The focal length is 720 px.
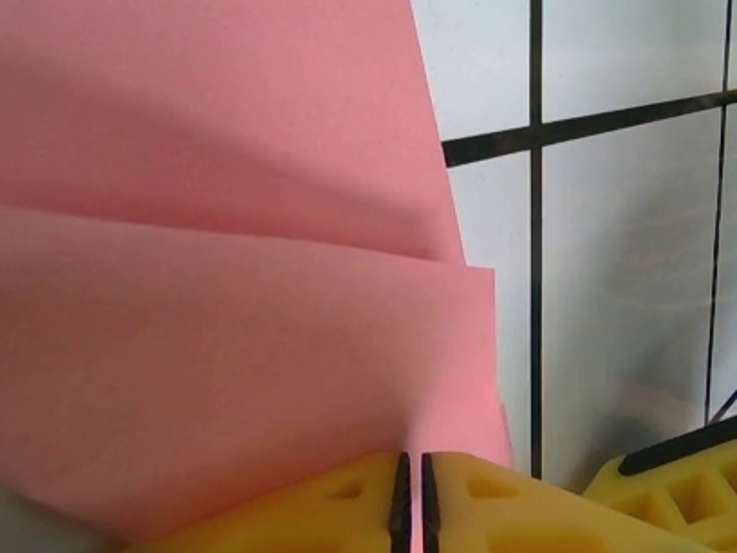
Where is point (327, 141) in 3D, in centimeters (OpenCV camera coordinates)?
(-0.5, -1.6, 8.5)

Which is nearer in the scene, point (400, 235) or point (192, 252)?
point (192, 252)

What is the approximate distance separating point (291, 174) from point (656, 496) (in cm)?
10.0

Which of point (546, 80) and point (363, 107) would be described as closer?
point (363, 107)

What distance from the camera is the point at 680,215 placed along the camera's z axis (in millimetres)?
175

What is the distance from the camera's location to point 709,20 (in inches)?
6.71

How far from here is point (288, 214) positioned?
8.2 centimetres

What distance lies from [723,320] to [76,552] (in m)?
0.198

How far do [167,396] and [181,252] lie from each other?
0.014 meters

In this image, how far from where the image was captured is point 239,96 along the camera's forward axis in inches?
2.95

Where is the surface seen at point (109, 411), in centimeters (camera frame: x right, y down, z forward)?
(-2.3, 1.2, 6.7)

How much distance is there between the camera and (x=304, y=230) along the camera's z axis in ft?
0.277

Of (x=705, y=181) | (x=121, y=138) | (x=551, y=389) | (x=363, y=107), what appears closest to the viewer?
(x=121, y=138)

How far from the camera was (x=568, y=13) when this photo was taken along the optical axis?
0.397 ft

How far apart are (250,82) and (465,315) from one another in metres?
0.047

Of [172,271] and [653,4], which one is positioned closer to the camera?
[172,271]

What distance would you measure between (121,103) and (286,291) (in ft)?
0.086

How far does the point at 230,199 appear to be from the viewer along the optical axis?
0.076m

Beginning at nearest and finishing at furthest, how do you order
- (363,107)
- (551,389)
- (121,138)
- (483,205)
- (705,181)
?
(121,138)
(363,107)
(483,205)
(551,389)
(705,181)

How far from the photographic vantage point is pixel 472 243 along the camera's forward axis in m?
0.111

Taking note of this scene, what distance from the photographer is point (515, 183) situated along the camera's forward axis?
4.60 inches

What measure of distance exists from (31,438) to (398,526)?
0.119ft

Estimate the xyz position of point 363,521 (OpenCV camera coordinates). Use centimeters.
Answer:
(0.0, 2.5, 7.4)
